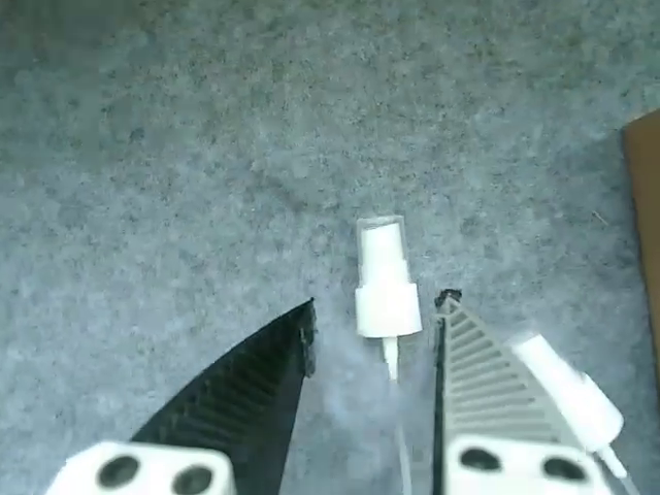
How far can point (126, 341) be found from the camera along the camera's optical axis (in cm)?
19.6

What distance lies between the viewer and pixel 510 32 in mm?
166

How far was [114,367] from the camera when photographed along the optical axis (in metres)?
0.198

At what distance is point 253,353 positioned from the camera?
112 millimetres

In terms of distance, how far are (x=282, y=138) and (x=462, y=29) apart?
0.252 feet

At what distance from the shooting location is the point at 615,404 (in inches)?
6.52

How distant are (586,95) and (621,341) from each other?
87 mm

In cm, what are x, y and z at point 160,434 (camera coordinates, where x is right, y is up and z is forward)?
(-3.0, -3.3, 8.2)

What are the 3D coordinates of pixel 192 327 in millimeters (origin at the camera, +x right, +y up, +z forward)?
(-56, -33, 191)

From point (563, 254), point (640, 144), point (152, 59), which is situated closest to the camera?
point (640, 144)

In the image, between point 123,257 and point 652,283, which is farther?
point 123,257

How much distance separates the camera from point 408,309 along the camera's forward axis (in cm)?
15.4

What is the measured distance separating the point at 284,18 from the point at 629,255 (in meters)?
0.153

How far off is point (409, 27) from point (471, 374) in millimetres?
130

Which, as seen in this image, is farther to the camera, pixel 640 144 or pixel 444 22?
pixel 444 22

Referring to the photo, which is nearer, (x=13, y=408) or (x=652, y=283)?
(x=652, y=283)

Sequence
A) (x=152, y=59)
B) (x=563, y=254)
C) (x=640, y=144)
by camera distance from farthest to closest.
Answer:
(x=152, y=59), (x=563, y=254), (x=640, y=144)

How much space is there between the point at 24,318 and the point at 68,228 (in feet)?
0.149

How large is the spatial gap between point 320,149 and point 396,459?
123 mm

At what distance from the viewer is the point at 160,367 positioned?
0.638ft

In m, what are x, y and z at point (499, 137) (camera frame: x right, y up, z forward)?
(0.061, 0.040, 0.168)

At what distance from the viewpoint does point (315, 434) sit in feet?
0.606

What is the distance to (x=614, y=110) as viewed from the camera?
0.162 m
